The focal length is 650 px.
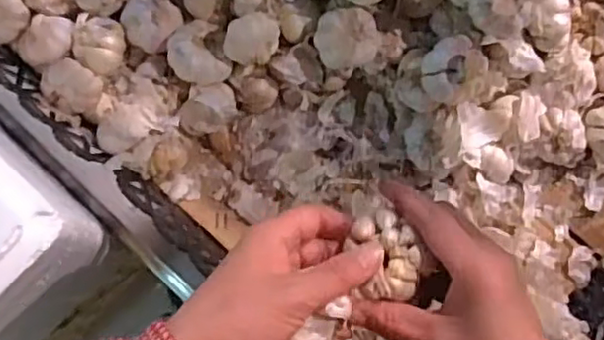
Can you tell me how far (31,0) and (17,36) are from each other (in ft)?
0.110

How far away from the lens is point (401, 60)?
0.563 metres

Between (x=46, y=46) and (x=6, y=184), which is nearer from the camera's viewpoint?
(x=6, y=184)

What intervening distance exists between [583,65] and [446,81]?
0.409 ft

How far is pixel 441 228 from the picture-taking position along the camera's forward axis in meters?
0.366

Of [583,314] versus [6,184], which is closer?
[6,184]

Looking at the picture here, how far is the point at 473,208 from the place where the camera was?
56.5 centimetres

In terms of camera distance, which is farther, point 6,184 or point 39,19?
point 39,19

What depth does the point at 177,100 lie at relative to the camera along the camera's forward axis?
56.2 cm

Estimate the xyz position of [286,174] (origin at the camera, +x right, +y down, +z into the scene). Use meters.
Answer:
(-0.014, 0.003, 0.595)

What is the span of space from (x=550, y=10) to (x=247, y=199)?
0.310 meters

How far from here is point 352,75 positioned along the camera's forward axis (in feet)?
1.912

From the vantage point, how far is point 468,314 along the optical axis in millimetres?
345

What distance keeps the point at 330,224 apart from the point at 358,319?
60mm

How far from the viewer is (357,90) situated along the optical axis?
1.930 ft

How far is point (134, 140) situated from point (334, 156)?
0.178 m

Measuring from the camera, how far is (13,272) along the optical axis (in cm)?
42.5

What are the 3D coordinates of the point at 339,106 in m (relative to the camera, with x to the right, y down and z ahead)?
(0.034, -0.059, 0.593)

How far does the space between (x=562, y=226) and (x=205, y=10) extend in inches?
14.48

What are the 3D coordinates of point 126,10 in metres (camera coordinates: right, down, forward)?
(-0.155, -0.141, 0.560)

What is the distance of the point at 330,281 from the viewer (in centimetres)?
35.5
